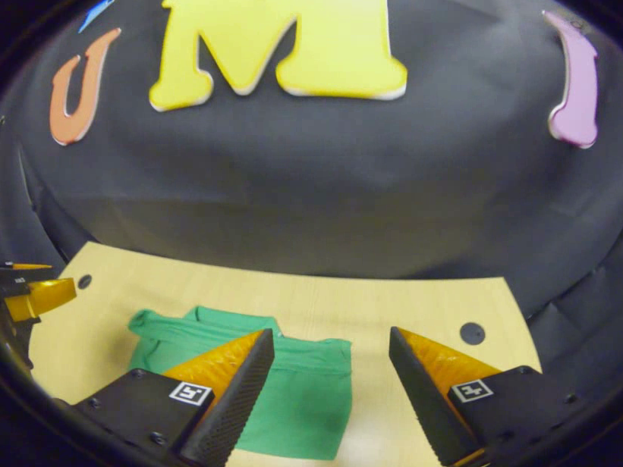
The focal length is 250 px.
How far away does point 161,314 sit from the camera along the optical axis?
0.368 m

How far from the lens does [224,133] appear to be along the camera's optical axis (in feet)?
0.908

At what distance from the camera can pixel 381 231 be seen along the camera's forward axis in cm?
36.0

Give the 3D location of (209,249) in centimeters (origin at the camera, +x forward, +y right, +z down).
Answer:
(43.6, -19.4, 3.4)

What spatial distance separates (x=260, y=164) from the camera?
0.302 m

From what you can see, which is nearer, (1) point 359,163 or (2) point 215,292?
(1) point 359,163

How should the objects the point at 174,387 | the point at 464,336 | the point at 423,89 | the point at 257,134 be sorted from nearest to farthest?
the point at 174,387
the point at 423,89
the point at 257,134
the point at 464,336

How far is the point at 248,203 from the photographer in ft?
1.141

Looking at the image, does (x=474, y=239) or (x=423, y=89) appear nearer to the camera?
(x=423, y=89)

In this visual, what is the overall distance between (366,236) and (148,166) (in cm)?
37.7

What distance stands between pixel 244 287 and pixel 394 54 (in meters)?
0.471

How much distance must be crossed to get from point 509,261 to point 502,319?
13.4 cm

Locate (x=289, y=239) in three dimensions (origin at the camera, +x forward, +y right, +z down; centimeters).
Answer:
(39.5, -3.6, 1.1)

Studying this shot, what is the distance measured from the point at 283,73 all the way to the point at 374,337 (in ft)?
1.423

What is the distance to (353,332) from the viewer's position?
1.173 ft

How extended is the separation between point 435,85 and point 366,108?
0.292ft

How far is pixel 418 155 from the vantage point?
0.261m

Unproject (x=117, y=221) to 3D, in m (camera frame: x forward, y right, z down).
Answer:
(0.409, -0.426, -0.026)

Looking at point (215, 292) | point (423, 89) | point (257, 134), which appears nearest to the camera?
point (423, 89)

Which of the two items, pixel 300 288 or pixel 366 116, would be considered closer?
pixel 366 116

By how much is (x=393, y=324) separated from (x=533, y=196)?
0.338 m

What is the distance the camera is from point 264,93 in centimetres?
23.9

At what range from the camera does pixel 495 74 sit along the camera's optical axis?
16.3 cm
